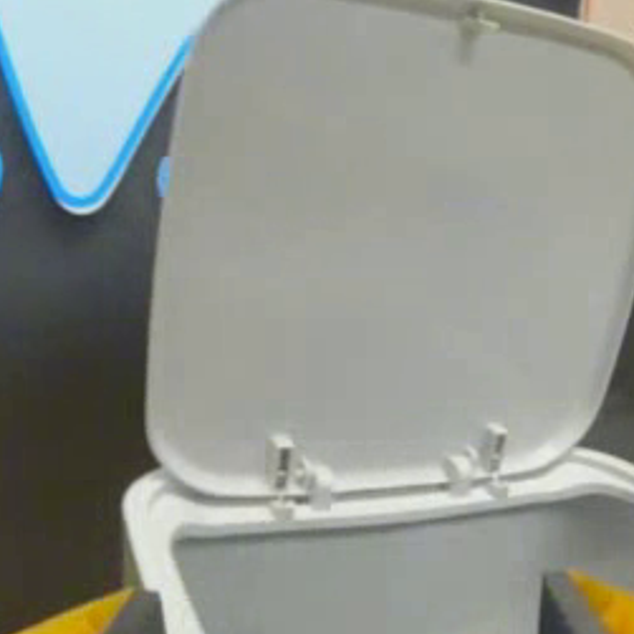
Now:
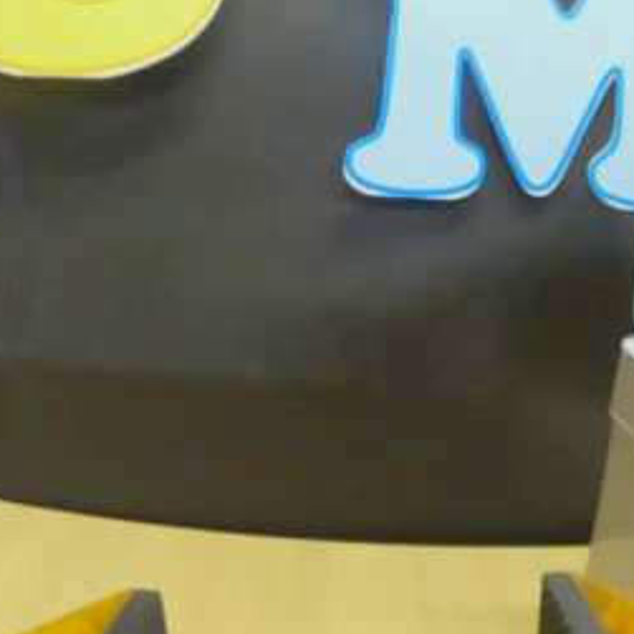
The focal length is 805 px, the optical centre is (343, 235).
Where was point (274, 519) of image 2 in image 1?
out of view
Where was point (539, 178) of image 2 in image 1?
[81, 187]
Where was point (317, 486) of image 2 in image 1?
out of view
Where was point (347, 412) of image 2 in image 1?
out of view
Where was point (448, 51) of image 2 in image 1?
out of view
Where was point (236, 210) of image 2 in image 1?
out of view
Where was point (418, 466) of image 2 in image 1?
out of view
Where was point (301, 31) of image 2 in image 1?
out of view
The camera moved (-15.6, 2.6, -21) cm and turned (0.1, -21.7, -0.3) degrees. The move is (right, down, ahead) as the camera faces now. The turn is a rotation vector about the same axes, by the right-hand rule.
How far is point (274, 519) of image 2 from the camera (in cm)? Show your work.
Same point in image 1: out of view, so can't triangulate
Depth by eye ≈ 77.0 cm
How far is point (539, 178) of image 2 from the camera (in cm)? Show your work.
Same point in image 1: (81, 187)
Lens distortion: too large to triangulate
Depth by eye ≈ 74.3 cm
